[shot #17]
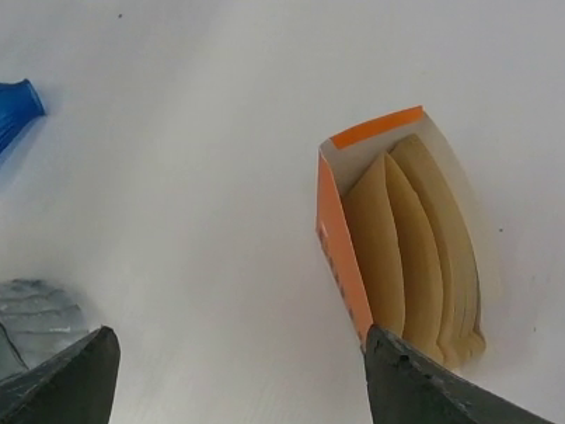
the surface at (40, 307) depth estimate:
14.3 inches
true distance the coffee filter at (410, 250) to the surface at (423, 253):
0.3 inches
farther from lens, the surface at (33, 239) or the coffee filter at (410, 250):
the surface at (33, 239)
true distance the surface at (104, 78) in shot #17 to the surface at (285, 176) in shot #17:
7.1 inches
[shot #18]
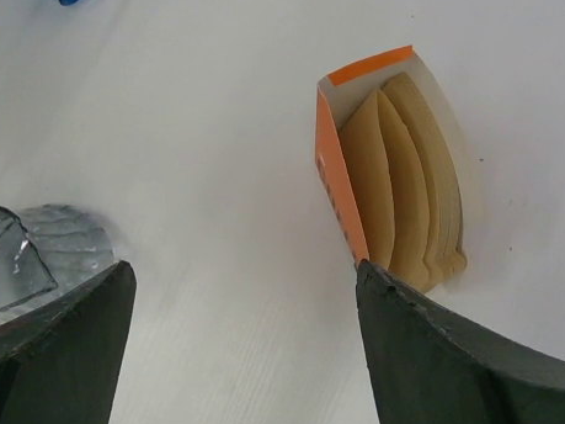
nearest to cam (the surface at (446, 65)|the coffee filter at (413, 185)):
the coffee filter at (413, 185)
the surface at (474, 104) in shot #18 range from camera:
14.5 inches
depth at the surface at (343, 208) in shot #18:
12.0 inches
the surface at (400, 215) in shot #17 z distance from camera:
11.2 inches
